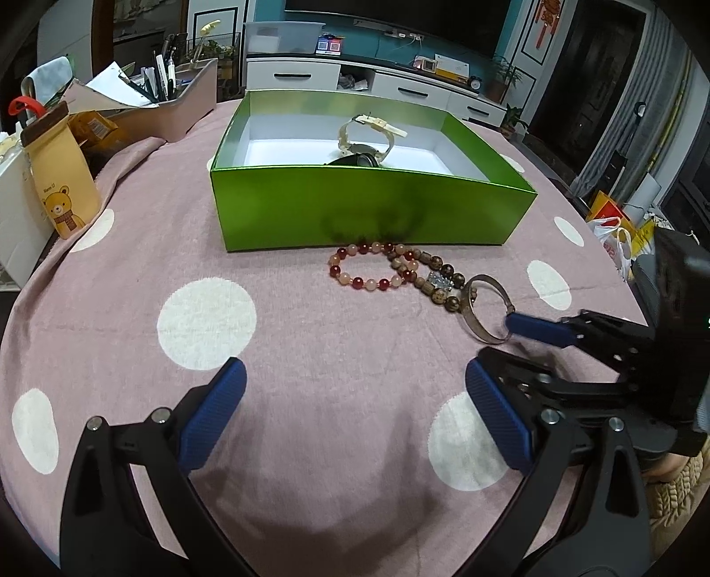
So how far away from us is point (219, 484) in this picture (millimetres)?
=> The distance from the camera to point (219, 484) is 102 millimetres.
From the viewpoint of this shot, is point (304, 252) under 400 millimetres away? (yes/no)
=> yes
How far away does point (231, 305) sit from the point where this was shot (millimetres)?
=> Seen from the camera, point (231, 305) lies at a depth of 171 millimetres.
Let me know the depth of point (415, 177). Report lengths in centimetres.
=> Relative to the camera, point (415, 177) sits at a depth of 17.5 centimetres.
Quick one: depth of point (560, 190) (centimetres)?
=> Point (560, 190) appears at a camera distance of 165.6 centimetres.
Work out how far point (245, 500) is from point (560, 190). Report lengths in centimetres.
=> The Euclidean distance from point (245, 500) to point (560, 190) measures 247.3 centimetres.
